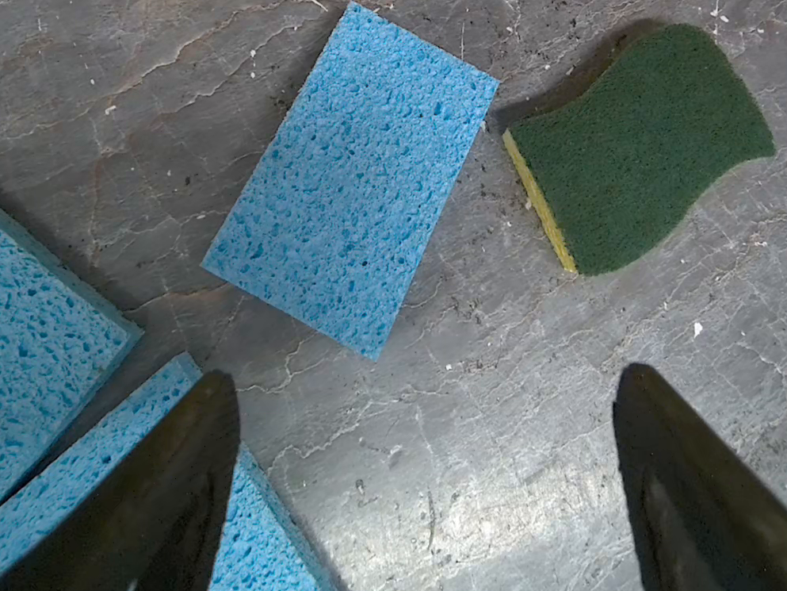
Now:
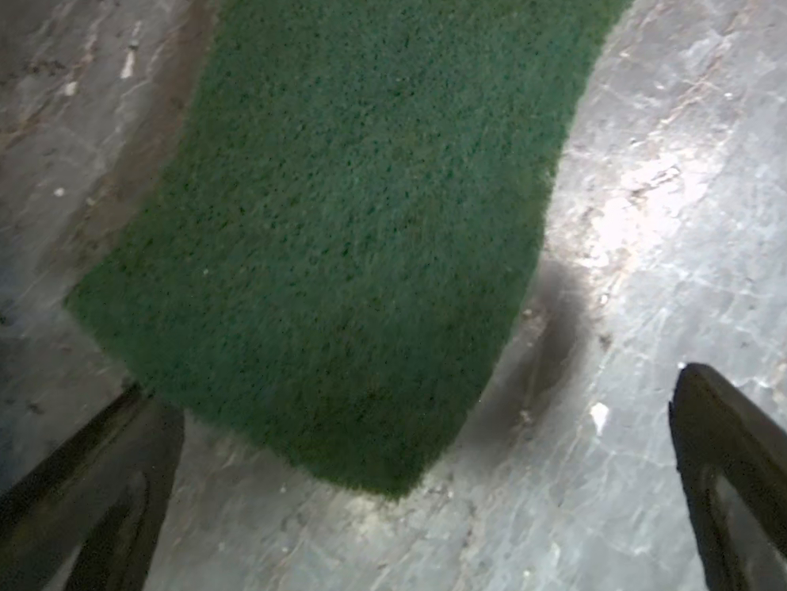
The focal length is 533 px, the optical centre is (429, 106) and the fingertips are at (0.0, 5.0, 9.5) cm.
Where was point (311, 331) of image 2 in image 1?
[595, 186]
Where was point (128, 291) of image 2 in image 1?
[539, 143]
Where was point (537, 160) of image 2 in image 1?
[696, 186]
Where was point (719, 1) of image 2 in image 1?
out of view
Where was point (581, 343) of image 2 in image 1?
[700, 291]
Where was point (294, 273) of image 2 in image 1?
[600, 162]
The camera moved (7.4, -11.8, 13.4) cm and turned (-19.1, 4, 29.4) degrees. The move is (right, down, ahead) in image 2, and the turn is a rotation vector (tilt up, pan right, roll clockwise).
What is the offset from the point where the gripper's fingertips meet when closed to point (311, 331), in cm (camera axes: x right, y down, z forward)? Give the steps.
Match in image 1: (595, 186)
Lens distortion: small
Without the rotation = (595, 186) rotated by (19.1, -4, -29.4) degrees = (533, -70)
Parallax in y = -70 − 331 = -401 px
Pixels from centre = -70 − 106 = -176 px
Depth = (focal length × move down − pixels from centre × move ahead) ÷ parallax = (533 × (-11.8) − (-176) × 13.4) ÷ (-401) = (-6289.4 − (-2358.4)) ÷ (-401) = -3931 ÷ (-401) = 9.8 cm
Right of the camera ≈ -2.2 cm
Down from the camera ≈ 3.9 cm
Offset = (right, down, depth) − fingertips = (-2.2, 3.9, 9.8) − (0.0, 5.0, 9.5) = (-2.2, -1.1, 0.3) cm
If I closed now, would that point be between the fingertips? maybe
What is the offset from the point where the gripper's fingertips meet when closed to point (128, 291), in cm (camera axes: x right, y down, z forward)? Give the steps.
Match in image 1: (539, 143)
Lens distortion: small
Without the rotation = (539, 143) rotated by (19.1, -4, -29.4) degrees = (464, -82)
Parallax in y = -82 − 291 = -373 px
Pixels from centre = -82 − 106 = -188 px
Depth = (focal length × move down − pixels from centre × move ahead) ÷ parallax = (533 × (-11.8) − (-188) × 13.4) ÷ (-373) = (-6289.4 − (-2519.2)) ÷ (-373) = -3770.2 ÷ (-373) = 10.1 cm
Right of the camera ≈ -5.7 cm
Down from the camera ≈ 3.3 cm
Offset = (right, down, depth) − fingertips = (-5.7, 3.3, 10.1) − (0.0, 5.0, 9.5) = (-5.7, -1.7, 0.6) cm
If I closed now, would that point be between the fingertips? no
